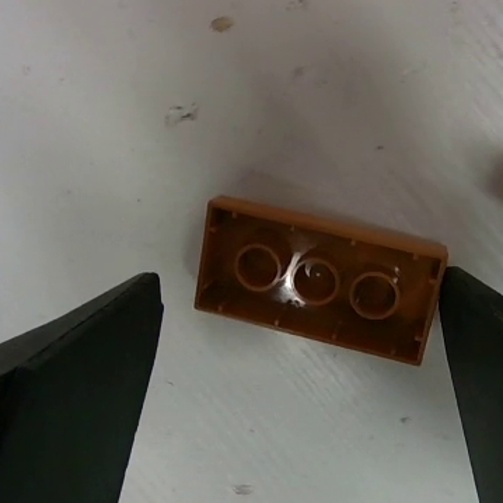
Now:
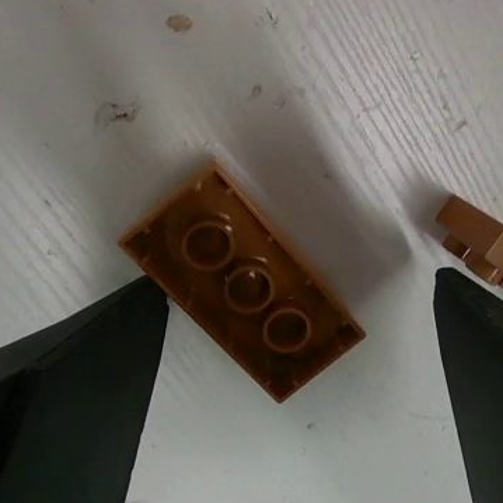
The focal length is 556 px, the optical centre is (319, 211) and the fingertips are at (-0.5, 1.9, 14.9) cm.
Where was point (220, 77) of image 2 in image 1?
[263, 66]
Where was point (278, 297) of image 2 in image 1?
[344, 272]
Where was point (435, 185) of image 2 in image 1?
[502, 143]
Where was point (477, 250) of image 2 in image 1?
out of view
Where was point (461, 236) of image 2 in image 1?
out of view
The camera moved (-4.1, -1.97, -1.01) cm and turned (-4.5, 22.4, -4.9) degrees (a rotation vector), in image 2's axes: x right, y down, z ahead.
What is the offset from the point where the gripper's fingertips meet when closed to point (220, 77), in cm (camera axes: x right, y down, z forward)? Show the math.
Match in image 1: (263, 66)
Lens distortion: small
With the camera's turn undone = (263, 66) rotated by (4.5, -22.4, 4.9) degrees = (34, -19)
Disparity in x = 34 - 220 = -186 px
Pixels from centre = 34 - 319 = -285 px
Depth = (focal length * move right - pixels from centre * move ahead) / disparity = (556 * (-4.1) - (-285) * (-1.01)) / (-186) = (-2279.6 - 287.85) / (-186) = -2567.45 / (-186) = 13.8 cm
Right of the camera = (x - centre x) * depth / focal length = (220 - 319) * 13.8 / 556 = -2.5 cm
Down from the camera = (y - centre y) * depth / focal length = (77 - 211) * 13.8 / 556 = -3.3 cm
Offset = (right, down, depth) - fingertips = (-2.5, -3.3, 13.8) - (-0.5, 1.9, 14.9) = (-2.0, -5.2, -1.1) cm
Between the fingers? no
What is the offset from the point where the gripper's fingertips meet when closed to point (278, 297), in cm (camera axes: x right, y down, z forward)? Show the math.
Match in image 1: (344, 272)
Lens distortion: small
With the camera's turn undone = (344, 272) rotated by (4.5, -22.4, 4.9) degrees = (115, 222)
Disparity in x = 115 - 278 = -163 px
Pixels from centre = 115 - 319 = -204 px
Depth = (focal length * move right - pixels from centre * move ahead) / disparity = (556 * (-4.1) - (-204) * (-1.01)) / (-163) = (-2279.6 - 206.04) / (-163) = -2485.64 / (-163) = 15.2 cm
Right of the camera = (x - centre x) * depth / focal length = (278 - 319) * 15.2 / 556 = -1.1 cm
Down from the camera = (y - centre y) * depth / focal length = (297 - 211) * 15.2 / 556 = 2.4 cm
Offset = (right, down, depth) - fingertips = (-1.1, 2.4, 15.2) - (-0.5, 1.9, 14.9) = (-0.6, 0.5, 0.3) cm
Between the fingers? yes
